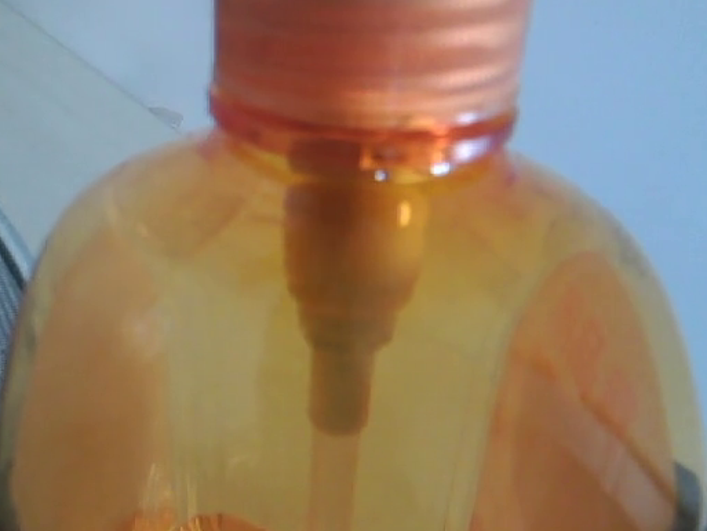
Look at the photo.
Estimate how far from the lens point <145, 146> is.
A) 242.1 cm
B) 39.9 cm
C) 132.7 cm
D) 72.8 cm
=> B
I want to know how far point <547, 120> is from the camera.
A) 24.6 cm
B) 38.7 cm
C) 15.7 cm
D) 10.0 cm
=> B
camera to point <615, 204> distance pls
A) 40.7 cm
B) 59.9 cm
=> A
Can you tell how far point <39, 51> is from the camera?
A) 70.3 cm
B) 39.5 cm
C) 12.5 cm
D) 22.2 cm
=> B
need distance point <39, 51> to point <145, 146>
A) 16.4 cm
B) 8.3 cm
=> B
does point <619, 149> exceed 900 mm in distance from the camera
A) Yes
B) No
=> B
